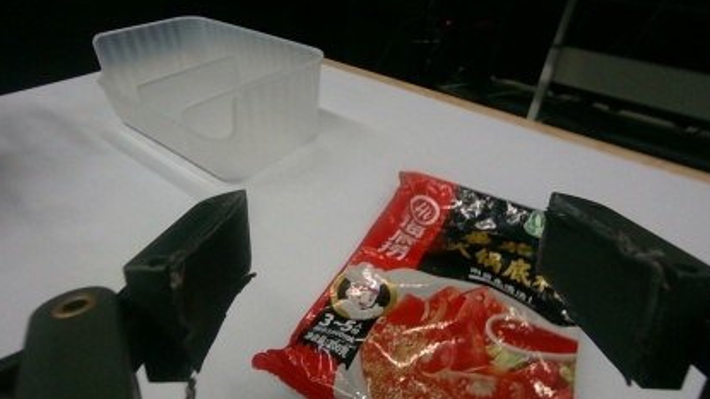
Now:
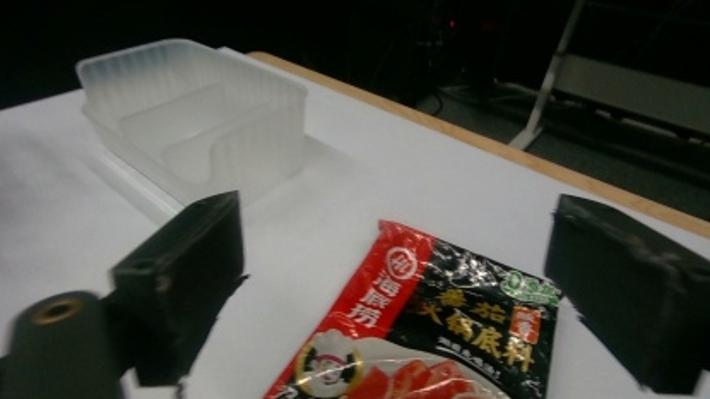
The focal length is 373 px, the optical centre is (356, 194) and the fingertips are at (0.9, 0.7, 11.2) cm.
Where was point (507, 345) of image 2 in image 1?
[536, 275]
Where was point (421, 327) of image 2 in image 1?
[451, 261]
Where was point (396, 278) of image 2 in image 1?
[420, 222]
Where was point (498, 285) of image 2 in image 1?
[522, 225]
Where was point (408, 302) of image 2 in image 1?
[434, 240]
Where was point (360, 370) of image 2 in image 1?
[394, 296]
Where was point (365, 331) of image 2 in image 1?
[396, 263]
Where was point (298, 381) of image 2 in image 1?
[334, 307]
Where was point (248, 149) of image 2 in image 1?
[269, 107]
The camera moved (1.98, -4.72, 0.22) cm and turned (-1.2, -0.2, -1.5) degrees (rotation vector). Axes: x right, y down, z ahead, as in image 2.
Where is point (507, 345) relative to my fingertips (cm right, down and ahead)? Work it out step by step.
Match in image 1: (536, 275)
Lens distortion: small
With the camera's turn undone = (536, 275) rotated by (1.2, 0.2, 1.5) degrees = (535, 272)
Parallax in y = 272 - 345 = -73 px
Pixels from centre = 272 - 194 = 78 px
Depth = (focal length * move down - pixels from centre * move ahead) / parallax = (373 * (-4.72) - 78 * 0.22) / (-73) = (-1760.56 - 17.16) / (-73) = -1777.72 / (-73) = 24.4 cm
Right of the camera = (x - centre x) * depth / focal length = (507 - 356) * 24.4 / 373 = 9.9 cm
Down from the camera = (y - centre y) * depth / focal length = (345 - 194) * 24.4 / 373 = 9.9 cm
Offset = (right, down, depth) - fingertips = (9.9, 9.9, 24.4) - (0.9, 0.7, 11.2) = (9.0, 9.2, 13.2) cm
Between the fingers? no
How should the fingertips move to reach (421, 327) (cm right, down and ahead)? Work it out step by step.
Match in image 1: (451, 261)
Lens distortion: small
With the camera's turn undone = (451, 261) rotated by (1.2, 0.2, 1.5) degrees = (450, 255)
Parallax in y = 255 - 327 = -72 px
Pixels from centre = 255 - 194 = 61 px
Depth = (focal length * move down - pixels from centre * move ahead) / parallax = (373 * (-4.72) - 61 * 0.22) / (-72) = (-1760.56 - 13.42) / (-72) = -1773.98 / (-72) = 24.6 cm
Right of the camera = (x - centre x) * depth / focal length = (421 - 356) * 24.6 / 373 = 4.3 cm
Down from the camera = (y - centre y) * depth / focal length = (327 - 194) * 24.6 / 373 = 8.8 cm
Offset = (right, down, depth) - fingertips = (4.3, 8.8, 24.6) - (0.9, 0.7, 11.2) = (3.4, 8.1, 13.4) cm
Between the fingers? no
